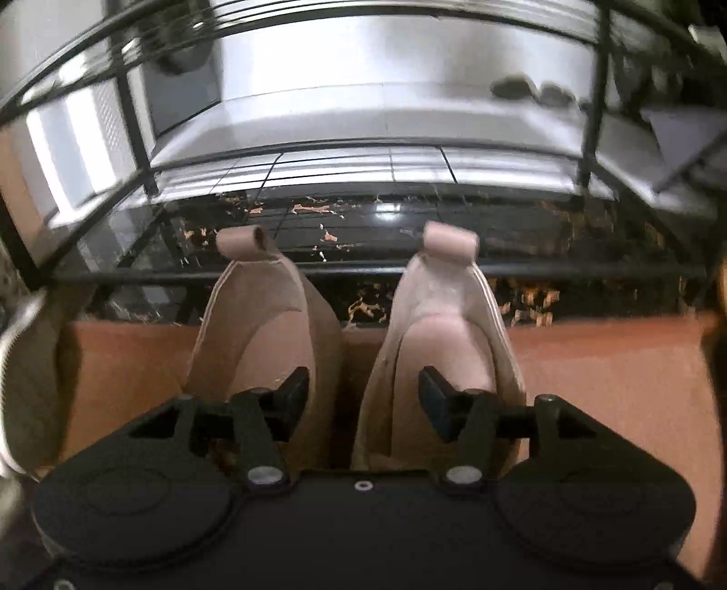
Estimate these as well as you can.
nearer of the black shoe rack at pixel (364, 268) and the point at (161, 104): the black shoe rack at pixel (364, 268)
